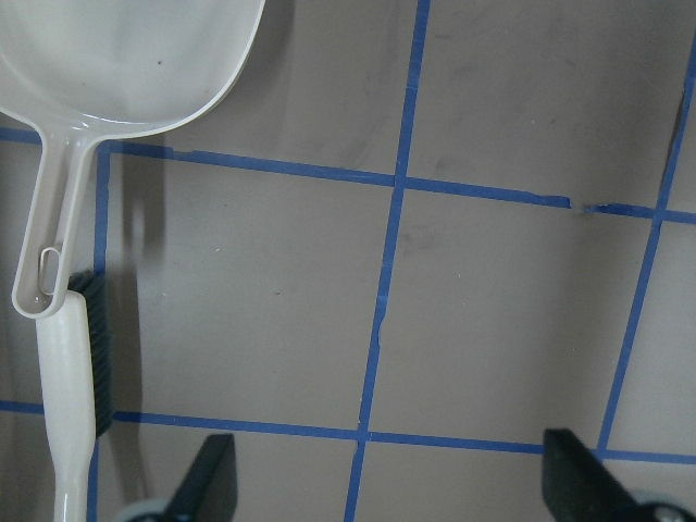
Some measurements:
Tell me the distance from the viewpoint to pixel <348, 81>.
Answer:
About 40.9 centimetres.
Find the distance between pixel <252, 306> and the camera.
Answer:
About 44.1 centimetres.
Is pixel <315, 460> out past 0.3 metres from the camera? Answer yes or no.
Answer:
Yes.
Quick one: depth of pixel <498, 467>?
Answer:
About 48.9 centimetres.
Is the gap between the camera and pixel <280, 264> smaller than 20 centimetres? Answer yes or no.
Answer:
No.
